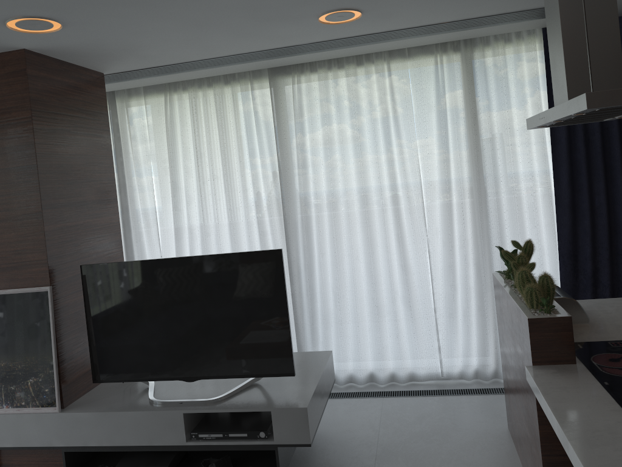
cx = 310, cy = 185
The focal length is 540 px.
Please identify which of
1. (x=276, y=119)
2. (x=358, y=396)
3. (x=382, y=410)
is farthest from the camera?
(x=276, y=119)

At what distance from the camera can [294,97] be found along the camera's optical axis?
4204 mm

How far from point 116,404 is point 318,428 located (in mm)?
1323

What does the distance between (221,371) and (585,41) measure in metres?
2.52

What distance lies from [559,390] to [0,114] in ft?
10.3

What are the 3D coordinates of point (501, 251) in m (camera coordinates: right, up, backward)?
(1.11, -0.38, -3.12)

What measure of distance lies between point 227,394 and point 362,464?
2.91ft

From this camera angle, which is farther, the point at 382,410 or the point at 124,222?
the point at 124,222

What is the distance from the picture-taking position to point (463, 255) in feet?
13.2

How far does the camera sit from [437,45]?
4062 millimetres

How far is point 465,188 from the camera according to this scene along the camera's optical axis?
4.06 meters

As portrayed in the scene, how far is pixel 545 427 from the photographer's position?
2.29 m

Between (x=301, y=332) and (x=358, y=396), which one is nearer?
(x=358, y=396)

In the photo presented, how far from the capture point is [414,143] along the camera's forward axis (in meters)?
4.08

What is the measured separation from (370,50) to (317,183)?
1090 millimetres

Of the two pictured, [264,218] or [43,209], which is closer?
[43,209]

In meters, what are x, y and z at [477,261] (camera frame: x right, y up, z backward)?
(1.25, -0.57, -4.03)

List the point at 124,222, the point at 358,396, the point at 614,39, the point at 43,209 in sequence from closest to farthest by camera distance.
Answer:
1. the point at 614,39
2. the point at 43,209
3. the point at 358,396
4. the point at 124,222

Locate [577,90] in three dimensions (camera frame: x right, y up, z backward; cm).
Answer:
(124, 44, -250)

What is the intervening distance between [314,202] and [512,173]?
4.94 feet

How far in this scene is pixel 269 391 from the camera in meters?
2.99

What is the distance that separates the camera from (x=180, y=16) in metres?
2.76

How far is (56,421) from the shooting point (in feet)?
9.81
